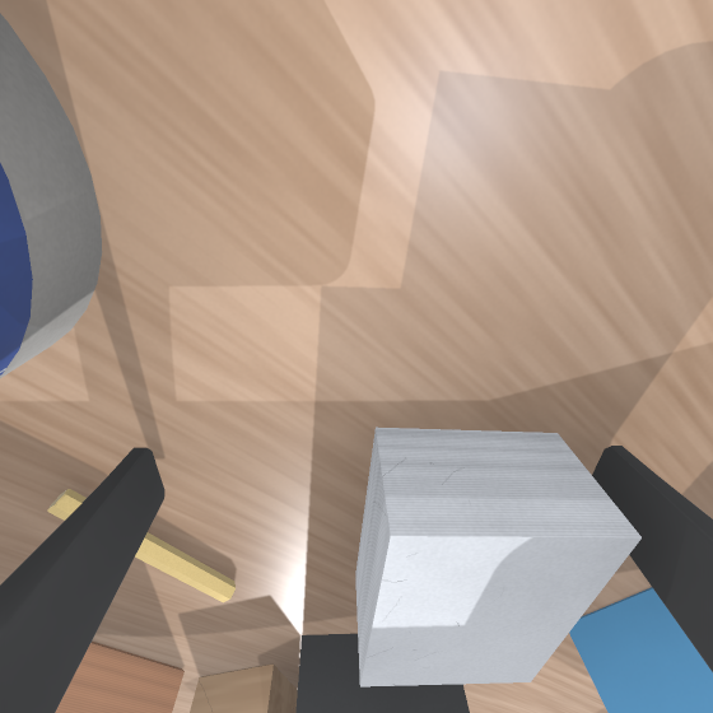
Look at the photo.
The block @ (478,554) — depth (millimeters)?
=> 59 millimeters.
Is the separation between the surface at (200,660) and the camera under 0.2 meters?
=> Yes.
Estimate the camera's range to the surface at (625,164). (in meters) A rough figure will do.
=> 0.05 meters.
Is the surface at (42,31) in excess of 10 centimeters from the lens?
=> No.
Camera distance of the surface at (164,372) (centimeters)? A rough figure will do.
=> 7 centimeters.
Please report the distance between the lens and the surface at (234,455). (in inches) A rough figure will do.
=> 3 inches.
